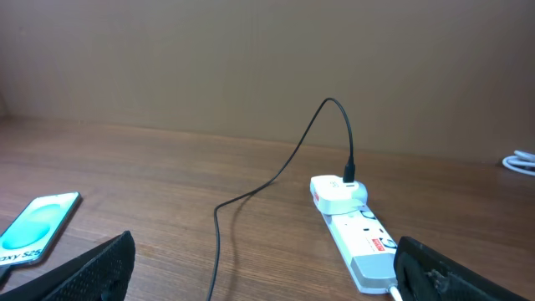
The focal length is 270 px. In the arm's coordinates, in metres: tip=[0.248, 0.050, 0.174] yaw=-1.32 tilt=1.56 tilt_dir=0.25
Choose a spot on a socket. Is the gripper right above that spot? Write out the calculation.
Socket: pixel (360, 242)
Spot straight below the gripper: below the picture
Error right in the picture ≈ 0.113 m
Error up in the picture ≈ 0.172 m
Picture right, in the arm's axes = (cos(yaw), sin(yaw)) = (cos(-1.32), sin(-1.32)) = (0.248, -0.969)
Picture up, in the arm's axes = (-sin(yaw), cos(yaw)) = (0.969, 0.248)
Move = error right × picture right + error up × picture up = 0.113 × (0.248, -0.969) + 0.172 × (0.969, 0.248) = (0.195, -0.067) m
Goal = tip + move = (0.248, 0.050) + (0.195, -0.067) = (0.443, -0.017) m
Distance to move = √(0.195² + (-0.067)²) = 0.206 m
Lined up (within 0.02 m)? 0.206 ≥ 0.02, so no
